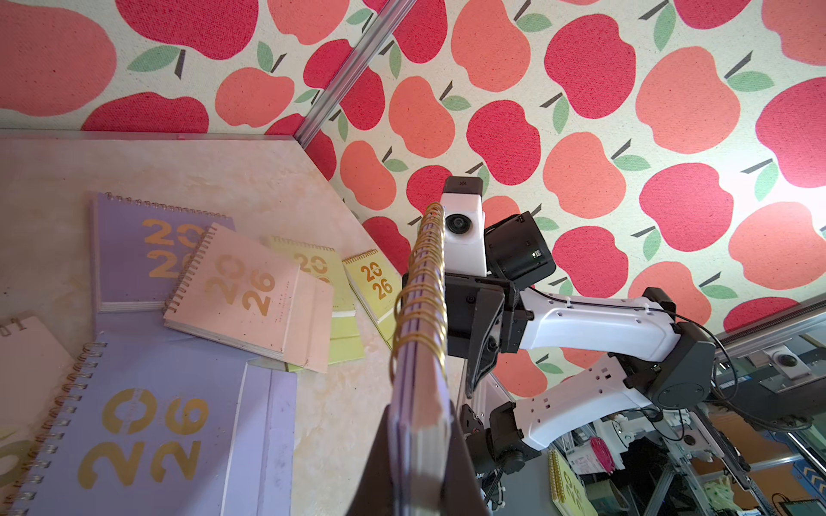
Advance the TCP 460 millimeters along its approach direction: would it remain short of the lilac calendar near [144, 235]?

No

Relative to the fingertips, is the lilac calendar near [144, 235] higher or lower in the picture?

Higher

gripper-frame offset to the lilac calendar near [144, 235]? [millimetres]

318 left, 52 down, 258 forward

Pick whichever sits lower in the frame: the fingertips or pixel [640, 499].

Pixel [640, 499]

